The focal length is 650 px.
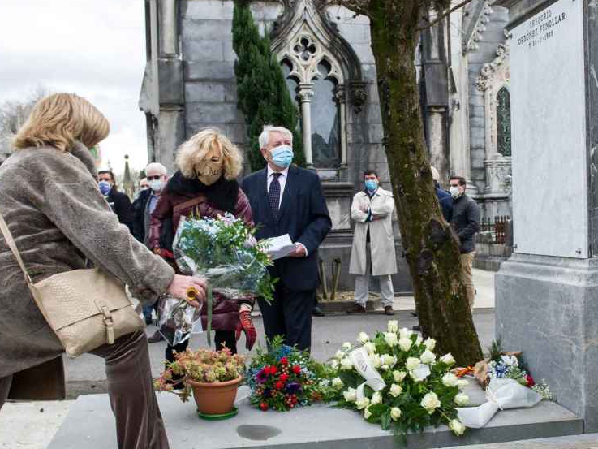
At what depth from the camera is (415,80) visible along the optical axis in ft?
16.2

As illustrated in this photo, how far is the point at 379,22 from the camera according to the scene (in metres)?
4.85

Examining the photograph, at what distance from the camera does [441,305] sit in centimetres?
471

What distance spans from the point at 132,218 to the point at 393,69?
520 cm

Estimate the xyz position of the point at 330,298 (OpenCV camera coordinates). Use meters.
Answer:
(0.49, 1.15, 10.10)

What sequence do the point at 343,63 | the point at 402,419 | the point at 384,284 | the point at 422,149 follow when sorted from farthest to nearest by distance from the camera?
the point at 343,63 → the point at 384,284 → the point at 422,149 → the point at 402,419

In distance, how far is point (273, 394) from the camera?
3.85 m

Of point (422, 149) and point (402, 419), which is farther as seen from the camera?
point (422, 149)

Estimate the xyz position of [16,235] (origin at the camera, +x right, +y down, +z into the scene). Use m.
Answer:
(-1.23, 0.05, 2.80)

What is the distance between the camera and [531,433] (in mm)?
3547

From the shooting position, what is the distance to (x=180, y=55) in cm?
1093

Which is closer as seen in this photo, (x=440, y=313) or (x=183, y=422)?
(x=183, y=422)

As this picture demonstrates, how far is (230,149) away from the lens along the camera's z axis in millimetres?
4367

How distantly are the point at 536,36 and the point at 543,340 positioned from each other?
1.88 m

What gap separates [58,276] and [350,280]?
347 inches

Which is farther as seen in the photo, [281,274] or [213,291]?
[281,274]

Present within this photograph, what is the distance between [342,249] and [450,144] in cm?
317

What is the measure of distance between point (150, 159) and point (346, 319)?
5217mm

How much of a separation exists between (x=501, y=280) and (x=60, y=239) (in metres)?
2.85

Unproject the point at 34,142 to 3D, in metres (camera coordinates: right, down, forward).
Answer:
(-1.20, -0.37, 2.92)

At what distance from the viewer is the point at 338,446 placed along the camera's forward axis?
3.33 metres

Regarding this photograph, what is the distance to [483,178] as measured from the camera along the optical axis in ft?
72.6

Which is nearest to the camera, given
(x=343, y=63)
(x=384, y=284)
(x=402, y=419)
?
(x=402, y=419)
